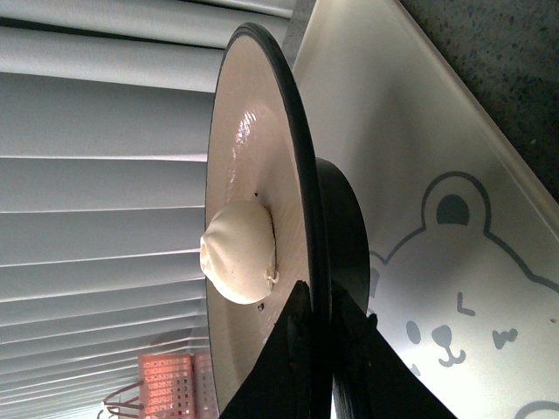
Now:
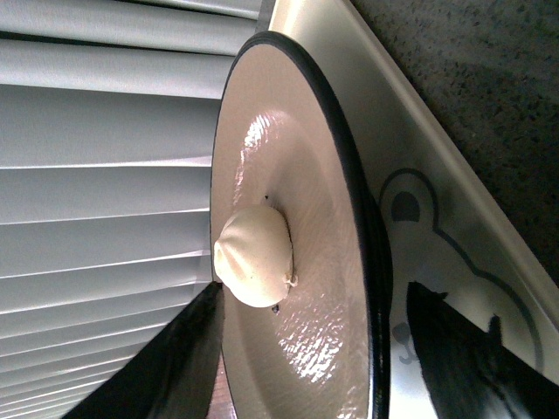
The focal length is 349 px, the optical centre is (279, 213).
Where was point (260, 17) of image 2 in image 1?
[294, 15]
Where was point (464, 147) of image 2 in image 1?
[527, 152]
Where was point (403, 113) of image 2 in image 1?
[459, 116]
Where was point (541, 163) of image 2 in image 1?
out of view
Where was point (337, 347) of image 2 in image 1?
hidden
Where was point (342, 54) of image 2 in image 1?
[391, 56]
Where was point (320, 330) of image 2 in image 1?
hidden
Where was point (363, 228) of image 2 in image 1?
moved
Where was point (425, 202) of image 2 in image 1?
[480, 205]
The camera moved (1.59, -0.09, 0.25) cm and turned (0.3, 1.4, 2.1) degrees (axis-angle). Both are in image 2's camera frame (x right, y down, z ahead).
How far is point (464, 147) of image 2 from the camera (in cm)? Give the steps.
In image 1: (527, 152)
Lens distortion: small
Without the rotation = (527, 152) rotated by (-0.3, -1.4, -2.1) degrees = (512, 146)
Disparity in x = 512 - 464 = 48 px
Pixels from centre = 512 - 279 = 233 px
Depth = (focal length * move right - pixels from centre * move ahead) / disparity = (349 * 1.59 - 233 * 0.25) / 48 = (554.91 - 58.25) / 48 = 496.66 / 48 = 10.3 cm
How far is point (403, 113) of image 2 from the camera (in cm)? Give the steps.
In image 1: (459, 116)
Lens distortion: small
Without the rotation = (459, 116) rotated by (-0.3, -1.4, -2.1) degrees = (445, 113)
Disparity in x = 445 - 403 = 42 px
Pixels from centre = 445 - 279 = 166 px
Depth = (focal length * move right - pixels from centre * move ahead) / disparity = (349 * 1.59 - 166 * 0.25) / 42 = (554.91 - 41.5) / 42 = 513.41 / 42 = 12.2 cm
